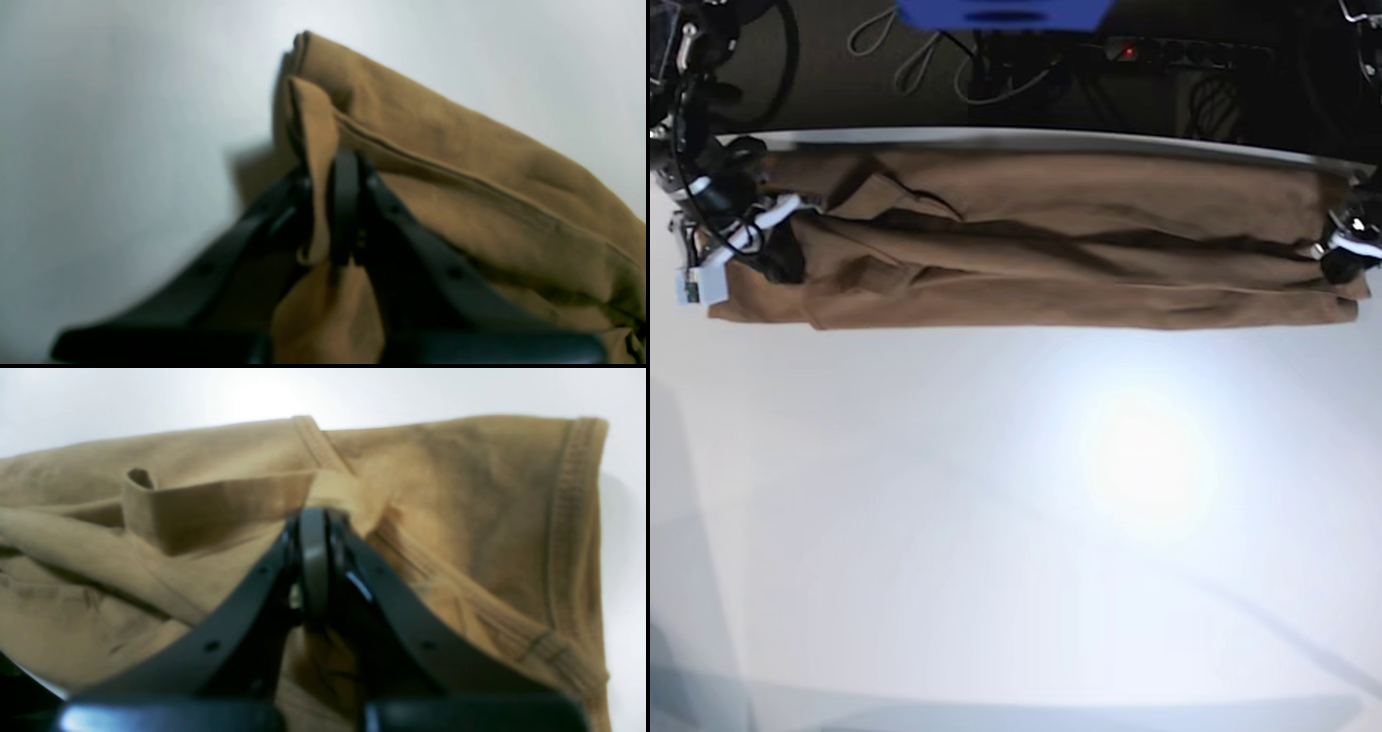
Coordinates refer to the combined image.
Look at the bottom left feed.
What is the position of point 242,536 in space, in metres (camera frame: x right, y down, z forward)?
(-0.042, -0.008, 0.144)

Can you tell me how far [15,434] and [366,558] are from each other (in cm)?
34.7

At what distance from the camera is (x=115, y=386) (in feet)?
0.670

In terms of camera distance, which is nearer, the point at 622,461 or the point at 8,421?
the point at 622,461

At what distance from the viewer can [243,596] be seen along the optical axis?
0.073m

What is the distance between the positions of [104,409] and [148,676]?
0.797 ft

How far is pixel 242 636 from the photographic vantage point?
0.198 feet

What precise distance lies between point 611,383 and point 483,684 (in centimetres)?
13.6

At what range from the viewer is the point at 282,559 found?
89 mm

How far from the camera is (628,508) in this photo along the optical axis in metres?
0.101

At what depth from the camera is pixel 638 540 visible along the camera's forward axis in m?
0.099

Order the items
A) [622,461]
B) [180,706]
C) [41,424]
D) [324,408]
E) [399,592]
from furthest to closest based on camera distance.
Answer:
[41,424]
[324,408]
[622,461]
[399,592]
[180,706]

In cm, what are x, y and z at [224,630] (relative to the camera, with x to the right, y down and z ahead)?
(-2.2, 1.8, 6.2)

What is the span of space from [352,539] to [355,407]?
8.1cm

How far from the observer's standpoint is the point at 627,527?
100 millimetres

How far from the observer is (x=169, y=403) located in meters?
0.185
